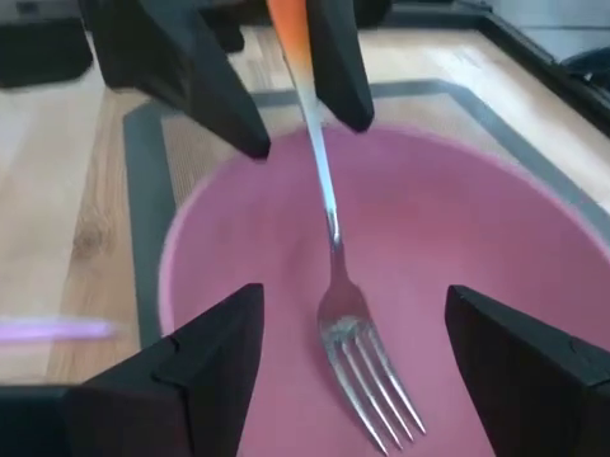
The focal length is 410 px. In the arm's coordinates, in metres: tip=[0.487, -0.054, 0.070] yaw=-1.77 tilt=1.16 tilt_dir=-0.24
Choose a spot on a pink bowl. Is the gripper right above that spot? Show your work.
Pink bowl: pixel (450, 221)
Going straight down, the gripper lands at: (325, 417)
Gap right in the picture ≈ 0.054 m
Gap up in the picture ≈ 0.072 m
Picture right, in the arm's axes = (cos(yaw), sin(yaw)) = (cos(-1.77), sin(-1.77)) = (-0.198, -0.980)
Picture up, in the arm's axes = (-sin(yaw), cos(yaw)) = (0.980, -0.198)
Move = gap right × picture right + gap up × picture up = 0.054 × (-0.198, -0.980) + 0.072 × (0.980, -0.198) = (0.060, -0.067) m
Target = tip + move = (0.487, -0.054) + (0.060, -0.067) = (0.547, -0.121) m
Distance to move = √(0.060² + (-0.067)²) = 0.090 m
Lined up (within 0.02 m)? 0.090 ≥ 0.02, so no
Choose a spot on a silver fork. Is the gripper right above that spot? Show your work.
Silver fork: pixel (351, 340)
Going straight down, the gripper lands at: (325, 417)
Gap right in the picture ≈ 0.012 m
Gap up in the picture ≈ 0.033 m
Picture right, in the arm's axes = (cos(yaw), sin(yaw)) = (cos(-1.77), sin(-1.77)) = (-0.198, -0.980)
Picture up, in the arm's axes = (-sin(yaw), cos(yaw)) = (0.980, -0.198)
Move = gap right × picture right + gap up × picture up = 0.012 × (-0.198, -0.980) + 0.033 × (0.980, -0.198) = (0.030, -0.018) m
Target = tip + move = (0.487, -0.054) + (0.030, -0.018) = (0.517, -0.072) m
Distance to move = √(0.030² + (-0.018)²) = 0.035 m
Lined up (within 0.02 m)? 0.035 ≥ 0.02, so no
